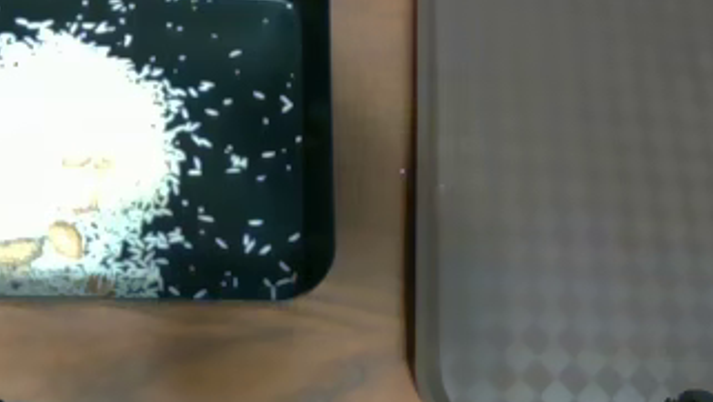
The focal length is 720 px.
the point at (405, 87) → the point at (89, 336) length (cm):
19.9
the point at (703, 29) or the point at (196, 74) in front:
point at (196, 74)
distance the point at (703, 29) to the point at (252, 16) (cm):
26.6
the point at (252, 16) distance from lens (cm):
38.2
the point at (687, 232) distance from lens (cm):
38.1
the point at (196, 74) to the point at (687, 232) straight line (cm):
26.7
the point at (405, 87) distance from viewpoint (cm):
38.5
